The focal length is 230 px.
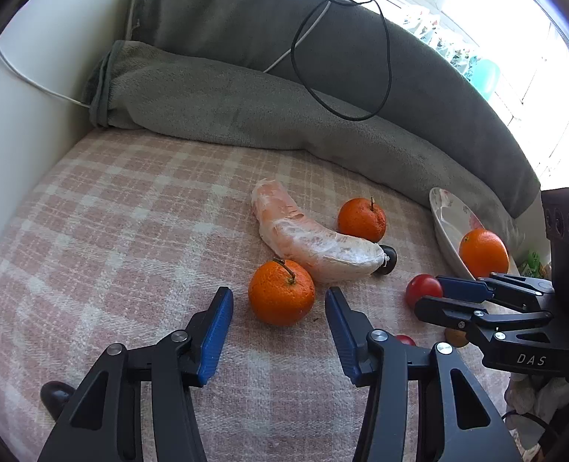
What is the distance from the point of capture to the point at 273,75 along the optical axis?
8.62 inches

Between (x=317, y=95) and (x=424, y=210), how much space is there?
0.688ft

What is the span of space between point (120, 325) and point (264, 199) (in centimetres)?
12.1

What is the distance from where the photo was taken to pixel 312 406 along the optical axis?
9.6 centimetres

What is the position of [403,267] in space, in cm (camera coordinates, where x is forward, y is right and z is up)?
(19.1, 11.1, -3.4)

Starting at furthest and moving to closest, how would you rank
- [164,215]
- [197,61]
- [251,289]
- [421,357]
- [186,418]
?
[197,61], [164,215], [251,289], [421,357], [186,418]

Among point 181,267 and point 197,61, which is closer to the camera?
point 181,267

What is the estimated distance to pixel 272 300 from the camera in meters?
0.108

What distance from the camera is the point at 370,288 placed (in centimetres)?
16.3

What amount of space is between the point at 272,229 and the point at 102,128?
0.230 meters

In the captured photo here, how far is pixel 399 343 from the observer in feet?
0.223

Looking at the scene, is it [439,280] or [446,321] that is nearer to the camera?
[446,321]

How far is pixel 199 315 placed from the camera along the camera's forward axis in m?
0.088

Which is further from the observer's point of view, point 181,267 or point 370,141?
point 370,141

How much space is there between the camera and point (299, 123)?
8.40 inches

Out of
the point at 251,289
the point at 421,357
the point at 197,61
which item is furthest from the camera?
the point at 197,61

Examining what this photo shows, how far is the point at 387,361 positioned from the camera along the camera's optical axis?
0.060 m

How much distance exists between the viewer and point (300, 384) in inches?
4.06

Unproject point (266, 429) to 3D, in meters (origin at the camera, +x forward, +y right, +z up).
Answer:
(0.081, -0.008, -0.098)

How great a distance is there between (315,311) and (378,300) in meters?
0.057

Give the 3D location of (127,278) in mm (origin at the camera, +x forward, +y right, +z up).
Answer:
(107, -90, -27)

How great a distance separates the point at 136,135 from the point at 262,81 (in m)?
0.144

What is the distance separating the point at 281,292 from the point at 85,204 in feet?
0.513
